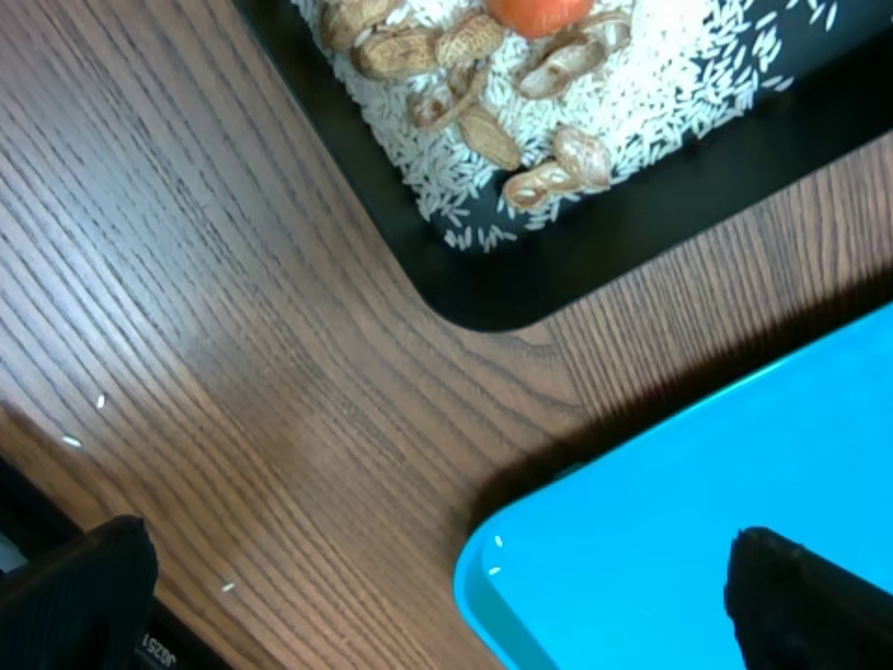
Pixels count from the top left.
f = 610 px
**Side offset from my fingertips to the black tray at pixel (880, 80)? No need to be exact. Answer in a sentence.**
I need to move sideways to line up with the black tray at pixel (880, 80), and the move is 124 millimetres right.

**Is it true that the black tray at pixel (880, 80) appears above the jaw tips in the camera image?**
Yes.

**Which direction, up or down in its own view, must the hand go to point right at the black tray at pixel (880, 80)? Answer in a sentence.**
In the wrist camera image, pointing straight at the black tray at pixel (880, 80) requires the gripper to move up.

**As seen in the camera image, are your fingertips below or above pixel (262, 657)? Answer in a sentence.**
The fingertips appear above pixel (262, 657) in the camera image.

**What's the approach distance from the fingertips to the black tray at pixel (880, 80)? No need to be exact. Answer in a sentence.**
Moving straight along its axis, the tool tip reaches the level of the black tray at pixel (880, 80) after 113 millimetres.

